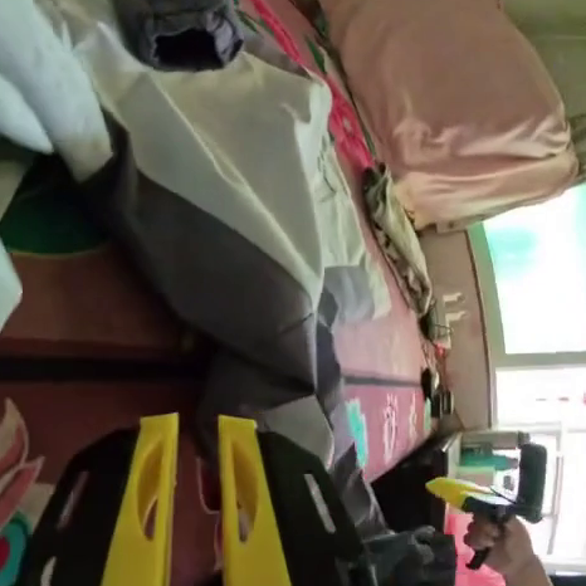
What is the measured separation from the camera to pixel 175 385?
0.25 metres

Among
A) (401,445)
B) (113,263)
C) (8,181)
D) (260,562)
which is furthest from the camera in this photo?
(401,445)

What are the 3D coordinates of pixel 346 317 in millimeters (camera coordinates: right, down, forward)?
(83, 35, 565)

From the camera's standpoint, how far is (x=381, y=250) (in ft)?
3.32

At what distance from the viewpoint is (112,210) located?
0.22m

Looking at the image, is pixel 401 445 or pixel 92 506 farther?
pixel 401 445

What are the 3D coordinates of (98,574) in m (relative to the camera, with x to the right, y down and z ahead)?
(-0.037, 0.054, 0.047)

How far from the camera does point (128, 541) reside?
0.185 feet

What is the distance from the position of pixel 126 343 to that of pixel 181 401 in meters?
0.06

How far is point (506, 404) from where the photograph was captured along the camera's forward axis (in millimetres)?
1596

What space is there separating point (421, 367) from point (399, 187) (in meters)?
0.68

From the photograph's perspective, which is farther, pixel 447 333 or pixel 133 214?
pixel 447 333

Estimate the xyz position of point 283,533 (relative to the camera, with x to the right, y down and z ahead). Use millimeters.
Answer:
(0, 53, 68)

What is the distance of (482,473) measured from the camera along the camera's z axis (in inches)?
49.62

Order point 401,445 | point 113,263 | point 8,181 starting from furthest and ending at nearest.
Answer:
point 401,445, point 113,263, point 8,181

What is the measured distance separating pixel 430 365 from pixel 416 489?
20.08 inches

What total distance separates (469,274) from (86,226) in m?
1.73

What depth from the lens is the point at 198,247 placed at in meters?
0.23

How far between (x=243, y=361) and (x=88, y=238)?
5.63 inches

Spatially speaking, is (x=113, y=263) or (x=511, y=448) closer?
(x=113, y=263)

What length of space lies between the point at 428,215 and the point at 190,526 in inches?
64.47

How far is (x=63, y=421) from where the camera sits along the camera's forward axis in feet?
0.54

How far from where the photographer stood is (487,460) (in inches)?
51.62
